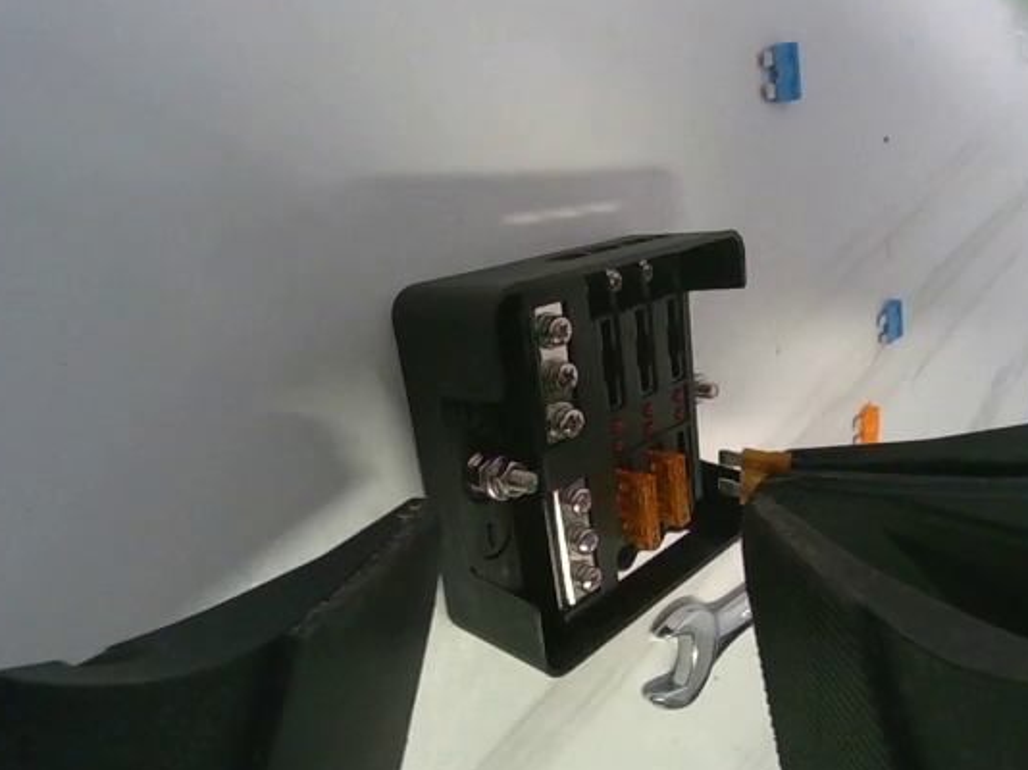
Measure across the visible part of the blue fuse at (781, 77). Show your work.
Actual size ≈ 1.8 cm
Edges: (779, 43), (783, 100)
Size in the image = √((783 - 779)² + (100 - 43)²) = 57 px
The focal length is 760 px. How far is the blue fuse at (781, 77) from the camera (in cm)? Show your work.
Depth = focal length × actual size / size in the image = 760 × 1.8 / 57 = 24.0 cm
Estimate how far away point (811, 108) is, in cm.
27.7
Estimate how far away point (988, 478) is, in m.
0.166
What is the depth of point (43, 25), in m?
0.110
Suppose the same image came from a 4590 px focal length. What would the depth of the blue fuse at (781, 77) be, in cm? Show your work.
Depth = focal length × actual size / size in the image = 4590 × 1.8 / 57 = 144.9 cm
